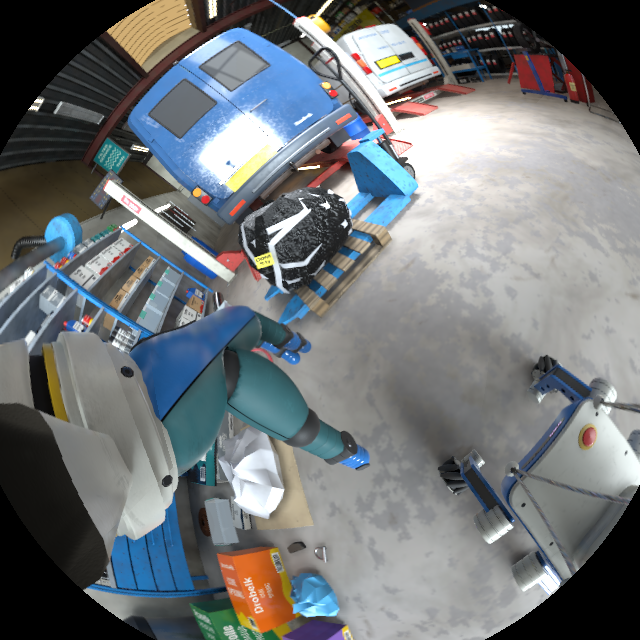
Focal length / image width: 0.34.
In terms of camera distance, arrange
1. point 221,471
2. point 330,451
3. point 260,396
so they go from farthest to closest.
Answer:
point 221,471 > point 330,451 > point 260,396

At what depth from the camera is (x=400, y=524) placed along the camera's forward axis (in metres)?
0.461

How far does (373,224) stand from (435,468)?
1218mm

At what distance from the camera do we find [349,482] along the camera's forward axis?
660mm

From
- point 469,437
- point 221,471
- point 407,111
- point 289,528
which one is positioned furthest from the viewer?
point 407,111

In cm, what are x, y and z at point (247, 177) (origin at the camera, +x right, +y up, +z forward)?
(-71.5, 140.6, 173.8)

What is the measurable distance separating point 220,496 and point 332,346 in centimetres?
125.8

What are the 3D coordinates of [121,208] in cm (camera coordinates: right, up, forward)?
(-425.5, 239.0, 280.2)

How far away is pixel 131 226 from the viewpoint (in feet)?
9.411

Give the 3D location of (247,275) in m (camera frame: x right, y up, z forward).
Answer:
(-0.840, 0.516, 2.384)

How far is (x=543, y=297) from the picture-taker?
0.495 m

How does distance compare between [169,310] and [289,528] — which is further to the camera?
[169,310]

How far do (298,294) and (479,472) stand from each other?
3.888 ft

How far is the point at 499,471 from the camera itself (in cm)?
37.5

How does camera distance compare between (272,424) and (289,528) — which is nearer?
(272,424)

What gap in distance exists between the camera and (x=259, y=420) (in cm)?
8.0

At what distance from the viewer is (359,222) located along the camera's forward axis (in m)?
1.254

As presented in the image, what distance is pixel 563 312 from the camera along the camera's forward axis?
1.371 ft

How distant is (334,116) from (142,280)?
9.031 ft

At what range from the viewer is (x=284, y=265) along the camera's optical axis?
1.059m

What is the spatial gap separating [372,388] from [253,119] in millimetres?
2417

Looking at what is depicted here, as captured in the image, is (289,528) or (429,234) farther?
(429,234)

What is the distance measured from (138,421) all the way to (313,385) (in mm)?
1024
